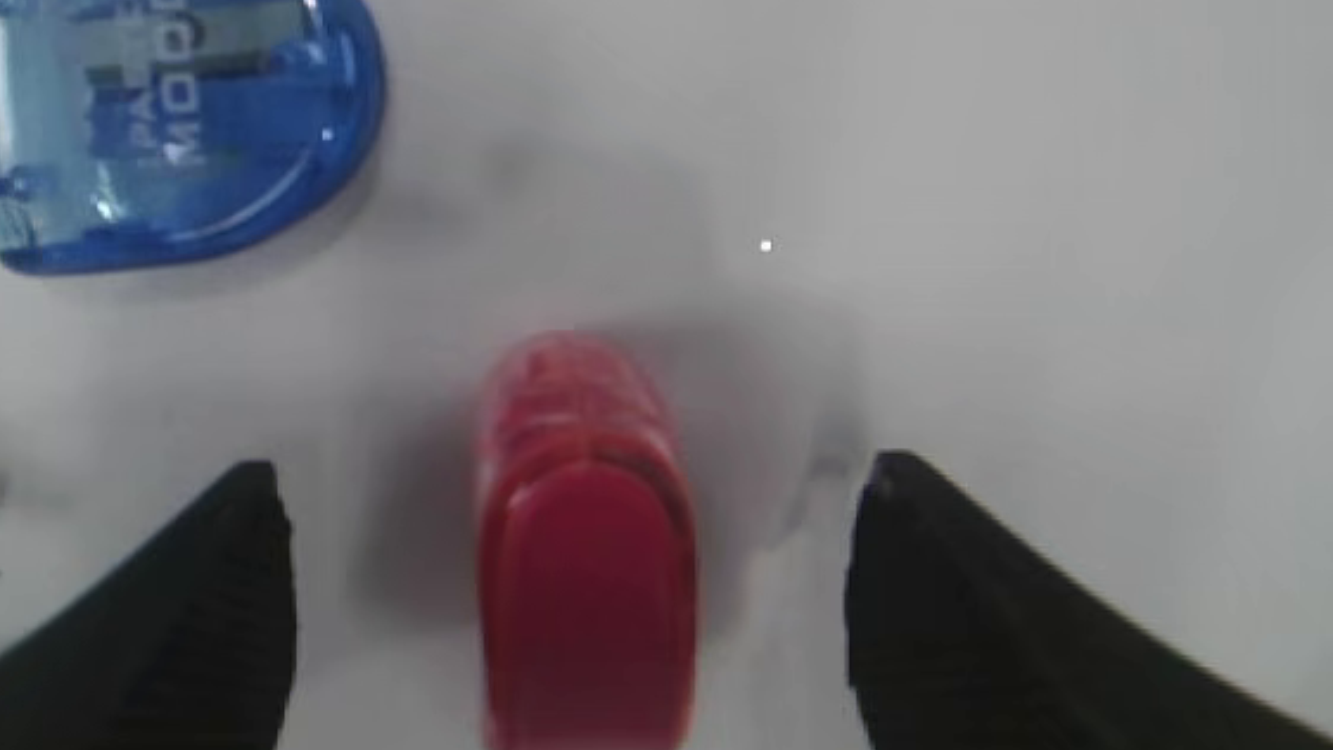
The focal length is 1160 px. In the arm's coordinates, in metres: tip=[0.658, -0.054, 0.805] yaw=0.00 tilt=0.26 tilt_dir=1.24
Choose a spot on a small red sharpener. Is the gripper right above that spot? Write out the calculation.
Small red sharpener: at (579, 580)
Spot straight below the gripper: (568, 492)
Gap right in the picture ≈ -0.002 m
Gap up in the picture ≈ 0.001 m
Picture right, in the arm's axes = (cos(yaw), sin(yaw)) = (cos(0.00), sin(0.00)) = (1.000, 0.000)
Picture up, in the arm's axes = (-sin(yaw), cos(yaw)) = (0.000, 1.000)
Move = gap right × picture right + gap up × picture up = -0.002 × (1.000, 0.000) + 0.001 × (0.000, 1.000) = (-0.002, 0.001) m
New position = tip + move = (0.658, -0.054) + (-0.002, 0.001) = (0.656, -0.053) m
Length of the move = √((-0.002)² + 0.001²) = 0.002 m
Lined up (within 0.02 m)? 0.002 < 0.02, so yes
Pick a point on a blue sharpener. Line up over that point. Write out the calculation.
Blue sharpener: at (160, 79)
Spot straight below the gripper: (568, 492)
Gap right in the picture ≈ -0.039 m
Gap up in the picture ≈ 0.043 m
Picture right, in the arm's axes = (cos(yaw), sin(yaw)) = (cos(0.00), sin(0.00)) = (1.000, 0.000)
Picture up, in the arm's axes = (-sin(yaw), cos(yaw)) = (0.000, 1.000)
Move = gap right × picture right + gap up × picture up = -0.039 × (1.000, 0.000) + 0.043 × (0.000, 1.000) = (-0.039, 0.043) m
New position = tip + move = (0.658, -0.054) + (-0.039, 0.043) = (0.619, -0.011) m
Length of the move = √((-0.039)² + 0.043²) = 0.058 m
Lined up before the move (within 0.02 m)? 0.058 ≥ 0.02, so no
